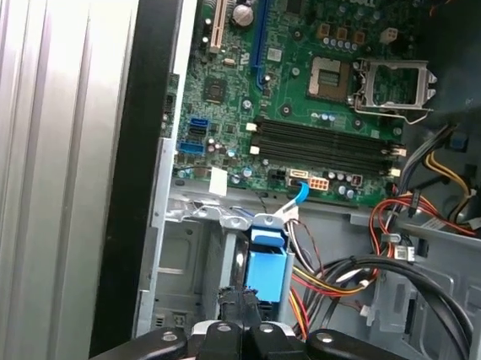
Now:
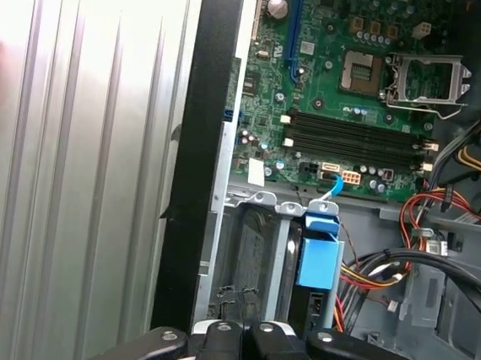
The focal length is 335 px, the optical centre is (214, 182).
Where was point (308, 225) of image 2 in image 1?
[253, 239]
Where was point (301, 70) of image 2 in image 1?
[267, 77]
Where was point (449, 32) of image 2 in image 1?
[416, 37]
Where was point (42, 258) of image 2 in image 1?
[12, 269]
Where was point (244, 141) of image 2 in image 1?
[210, 149]
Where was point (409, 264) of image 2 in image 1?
[377, 270]
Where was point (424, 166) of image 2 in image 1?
[392, 171]
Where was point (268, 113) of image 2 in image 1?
[236, 120]
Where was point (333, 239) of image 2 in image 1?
[281, 252]
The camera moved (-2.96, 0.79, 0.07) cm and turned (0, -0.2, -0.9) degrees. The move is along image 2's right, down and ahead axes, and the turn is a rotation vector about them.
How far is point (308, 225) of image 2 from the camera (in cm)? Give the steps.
In image 1: (253, 239)
Lens distortion: small
Corrected for the turn = (253, 239) rotated by (0, 0.2, 0.9) degrees = (253, 240)
Disparity in x = 253 − 308 = -55 px
Pixels from centre = 253 − 214 = 39 px
Depth = (focal length × move right − pixels from centre × move ahead) / disparity = (335 × (-2.96) − 39 × 0.07) / (-55) = (-991.6 − 2.73) / (-55) = -994.33 / (-55) = 18.1 cm
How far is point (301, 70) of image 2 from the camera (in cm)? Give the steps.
In image 1: (267, 77)
Lens distortion: small
Corrected for the turn = (267, 77) rotated by (0, 0.2, 0.9) degrees = (270, 78)
Disparity in x = 270 − 301 = -31 px
Pixels from centre = 270 − 214 = 56 px
Depth = (focal length × move right − pixels from centre × move ahead) / disparity = (335 × (-2.96) − 56 × 0.07) / (-31) = (-991.6 − 3.92) / (-31) = -995.52 / (-31) = 32.1 cm
